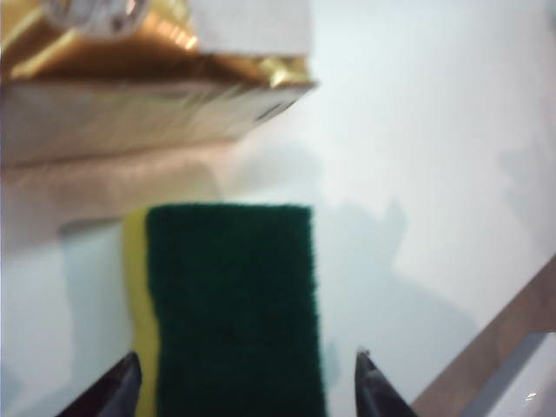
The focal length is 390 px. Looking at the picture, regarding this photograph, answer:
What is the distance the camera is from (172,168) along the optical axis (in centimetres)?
15.8

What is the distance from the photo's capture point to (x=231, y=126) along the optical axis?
158mm

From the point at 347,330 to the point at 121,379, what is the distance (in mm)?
140

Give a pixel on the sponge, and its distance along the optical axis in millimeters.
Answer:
(230, 304), 139 millimeters

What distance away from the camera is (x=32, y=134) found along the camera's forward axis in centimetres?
10.7

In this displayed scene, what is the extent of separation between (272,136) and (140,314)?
10.1cm

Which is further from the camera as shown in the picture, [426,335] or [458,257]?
[458,257]

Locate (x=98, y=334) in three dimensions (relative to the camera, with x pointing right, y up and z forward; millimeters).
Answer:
(-63, -42, 133)

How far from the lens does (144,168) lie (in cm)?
15.1

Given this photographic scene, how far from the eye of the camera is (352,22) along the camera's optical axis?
0.246 meters

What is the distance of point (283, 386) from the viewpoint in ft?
0.473

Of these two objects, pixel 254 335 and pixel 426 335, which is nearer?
pixel 254 335

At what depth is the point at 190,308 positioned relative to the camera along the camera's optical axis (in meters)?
0.135

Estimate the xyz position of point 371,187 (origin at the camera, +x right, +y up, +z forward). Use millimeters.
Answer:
(51, 13, 235)

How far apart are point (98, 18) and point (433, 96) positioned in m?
0.264

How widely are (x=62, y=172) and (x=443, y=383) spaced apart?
0.241 metres

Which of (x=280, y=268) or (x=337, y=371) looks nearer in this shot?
(x=280, y=268)

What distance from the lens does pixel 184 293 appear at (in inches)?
5.32
